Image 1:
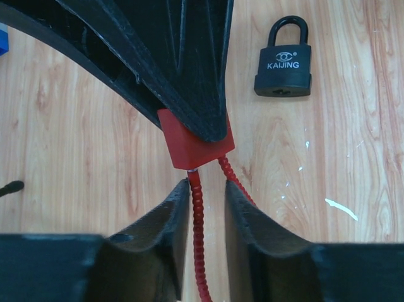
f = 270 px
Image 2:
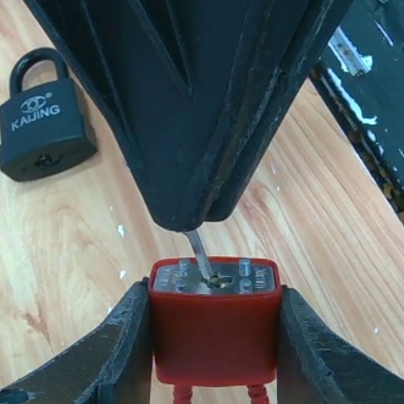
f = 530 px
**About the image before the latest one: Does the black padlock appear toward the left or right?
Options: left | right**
right

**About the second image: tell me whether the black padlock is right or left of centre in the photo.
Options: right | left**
left

